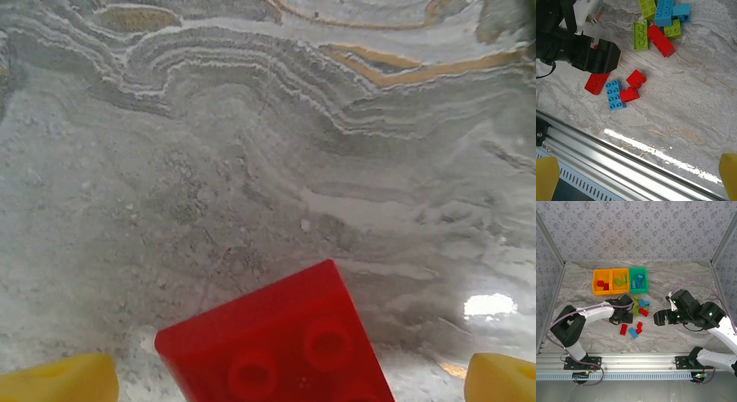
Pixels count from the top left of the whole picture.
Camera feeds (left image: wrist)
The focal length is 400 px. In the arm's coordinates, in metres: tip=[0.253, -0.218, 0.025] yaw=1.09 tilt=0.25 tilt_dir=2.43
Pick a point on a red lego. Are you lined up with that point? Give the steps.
Red lego: at (277, 363)
Where the gripper would land: (289, 376)
Error right in the image ≈ -0.003 m
Error up in the image ≈ 0.008 m
Image right, in the arm's axes = (cos(yaw), sin(yaw)) = (cos(1.09), sin(1.09)) = (0.462, 0.887)
Image up, in the arm's axes = (-sin(yaw), cos(yaw)) = (-0.887, 0.462)
Move = error right × image right + error up × image up = -0.003 × (0.462, 0.887) + 0.008 × (-0.887, 0.462) = (-0.008, 0.001) m
New position = tip + move = (0.253, -0.218) + (-0.008, 0.001) = (0.245, -0.217) m
Distance to move = √((-0.008)² + 0.001²) = 0.008 m
Lined up (within 0.02 m)? 0.008 < 0.02, so yes
